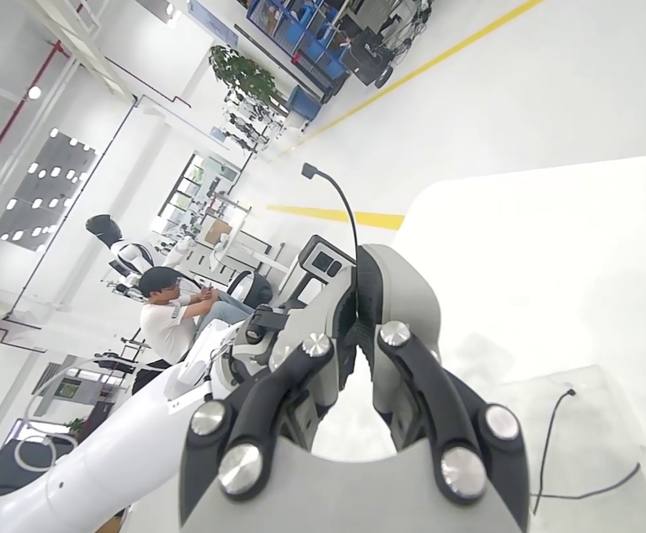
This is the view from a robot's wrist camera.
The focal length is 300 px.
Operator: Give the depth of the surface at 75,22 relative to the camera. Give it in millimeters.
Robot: 4299 mm
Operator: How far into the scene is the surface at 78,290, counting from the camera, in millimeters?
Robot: 5405 mm
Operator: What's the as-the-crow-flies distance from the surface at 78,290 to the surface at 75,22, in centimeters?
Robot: 393.1 cm
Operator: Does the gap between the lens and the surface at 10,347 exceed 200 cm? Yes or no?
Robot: yes
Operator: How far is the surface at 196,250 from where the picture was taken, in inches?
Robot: 119.7 in
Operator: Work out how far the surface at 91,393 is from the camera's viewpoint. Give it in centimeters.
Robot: 504.4 cm
